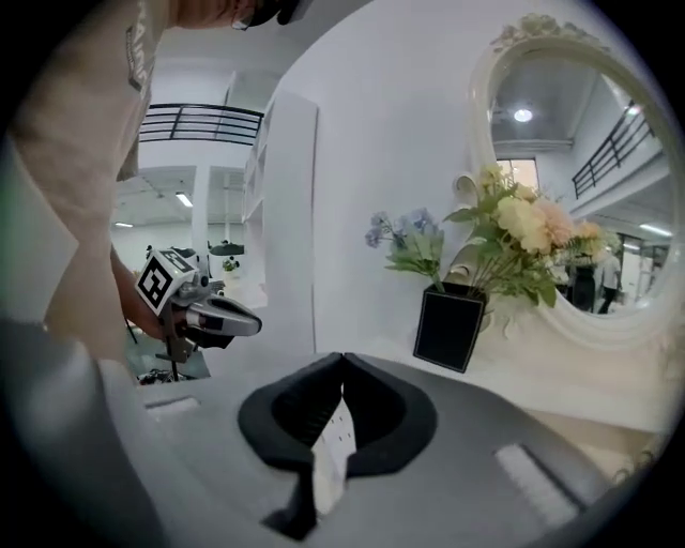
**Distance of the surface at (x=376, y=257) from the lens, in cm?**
Around 51.6 cm.

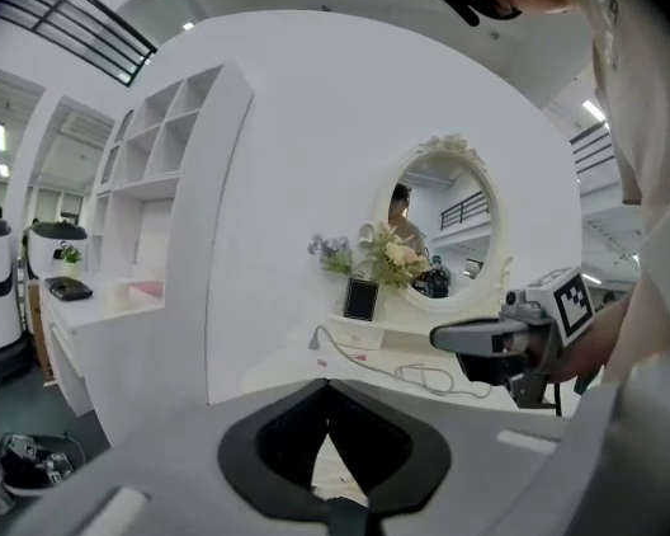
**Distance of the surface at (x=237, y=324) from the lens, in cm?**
Around 82.3 cm.

